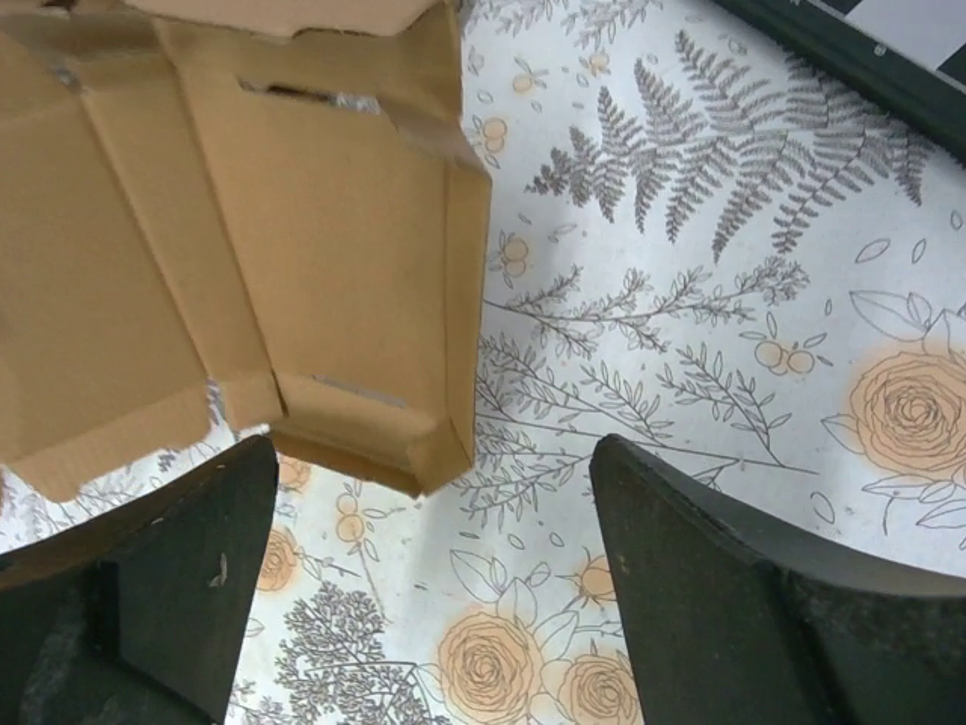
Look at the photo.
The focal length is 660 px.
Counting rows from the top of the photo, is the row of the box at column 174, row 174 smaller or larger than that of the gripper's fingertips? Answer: Smaller.
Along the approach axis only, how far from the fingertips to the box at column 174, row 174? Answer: 80 millimetres.
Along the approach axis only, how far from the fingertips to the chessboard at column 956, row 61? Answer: 130 millimetres.
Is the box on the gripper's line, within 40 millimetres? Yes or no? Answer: No.
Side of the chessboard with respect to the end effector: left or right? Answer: Right.
